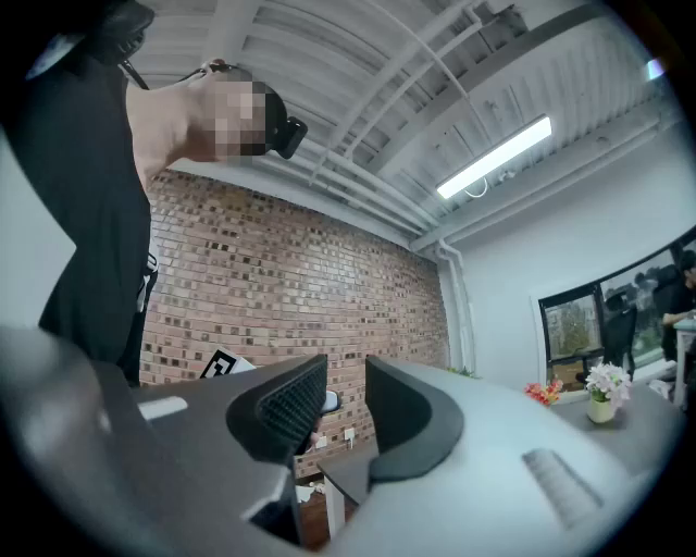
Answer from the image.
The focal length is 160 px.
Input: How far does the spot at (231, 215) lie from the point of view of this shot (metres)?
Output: I'd estimate 1.081 metres.
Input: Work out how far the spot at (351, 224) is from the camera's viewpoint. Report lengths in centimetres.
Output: Roughly 181.7 centimetres.
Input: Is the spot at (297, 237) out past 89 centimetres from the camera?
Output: yes
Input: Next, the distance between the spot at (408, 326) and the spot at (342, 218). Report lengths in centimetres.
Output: About 147.5 centimetres, straight-line.
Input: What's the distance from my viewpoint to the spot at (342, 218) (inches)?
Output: 69.1 inches.
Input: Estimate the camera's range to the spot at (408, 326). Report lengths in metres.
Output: It's 1.839 metres away.
